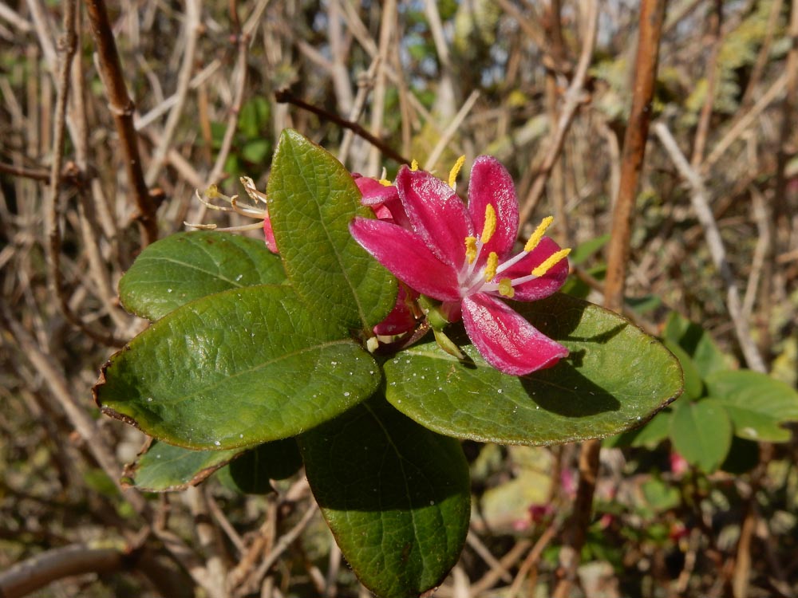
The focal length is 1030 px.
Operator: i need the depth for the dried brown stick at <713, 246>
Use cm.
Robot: 24.1 cm.
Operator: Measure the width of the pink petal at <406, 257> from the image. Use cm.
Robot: roughly 0.5 cm
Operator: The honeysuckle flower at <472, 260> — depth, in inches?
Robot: 4.8 in or so.
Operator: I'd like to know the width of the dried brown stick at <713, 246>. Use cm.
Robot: Approximately 0.3 cm.
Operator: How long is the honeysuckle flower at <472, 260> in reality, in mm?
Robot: Roughly 29 mm.
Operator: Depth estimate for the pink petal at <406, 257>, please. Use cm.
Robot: Roughly 11.7 cm.
